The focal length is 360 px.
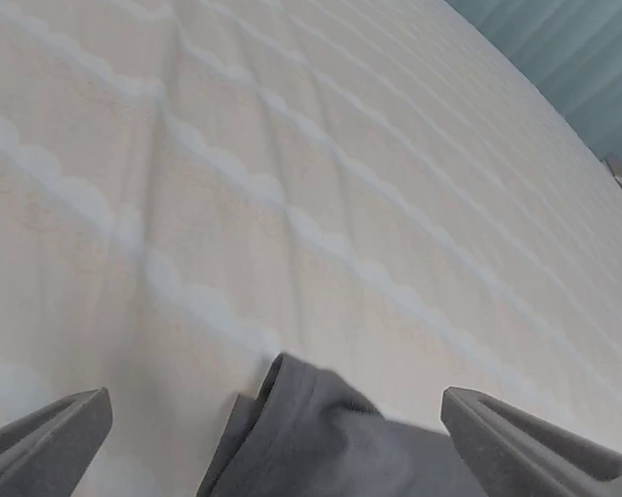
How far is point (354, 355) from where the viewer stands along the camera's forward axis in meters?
0.19

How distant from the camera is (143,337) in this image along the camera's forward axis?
132 mm

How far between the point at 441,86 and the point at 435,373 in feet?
1.30

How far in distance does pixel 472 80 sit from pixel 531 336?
47.7 centimetres

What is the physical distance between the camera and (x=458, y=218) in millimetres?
308

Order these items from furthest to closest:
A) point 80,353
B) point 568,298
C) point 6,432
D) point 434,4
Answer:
point 434,4
point 568,298
point 80,353
point 6,432

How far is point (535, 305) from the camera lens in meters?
0.32

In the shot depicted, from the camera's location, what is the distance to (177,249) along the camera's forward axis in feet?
0.52

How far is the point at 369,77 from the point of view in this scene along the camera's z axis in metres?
0.34

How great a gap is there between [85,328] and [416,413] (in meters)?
0.17

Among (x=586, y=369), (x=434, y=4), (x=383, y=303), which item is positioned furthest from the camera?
(x=434, y=4)

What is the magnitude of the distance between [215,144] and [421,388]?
7.24 inches

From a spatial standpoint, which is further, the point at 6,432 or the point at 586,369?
the point at 586,369

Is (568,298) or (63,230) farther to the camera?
(568,298)

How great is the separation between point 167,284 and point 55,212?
0.06 m

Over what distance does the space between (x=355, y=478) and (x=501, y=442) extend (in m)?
0.10

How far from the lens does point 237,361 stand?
15.1 centimetres

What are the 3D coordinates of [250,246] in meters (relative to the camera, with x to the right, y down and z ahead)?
(-0.030, -0.001, 0.181)

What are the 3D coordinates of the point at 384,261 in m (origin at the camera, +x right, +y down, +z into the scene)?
(0.047, 0.009, 0.230)

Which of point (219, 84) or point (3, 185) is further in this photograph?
point (219, 84)

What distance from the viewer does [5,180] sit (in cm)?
12.2

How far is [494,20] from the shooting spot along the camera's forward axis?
116.0cm

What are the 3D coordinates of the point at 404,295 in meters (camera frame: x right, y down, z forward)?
(0.059, 0.030, 0.227)
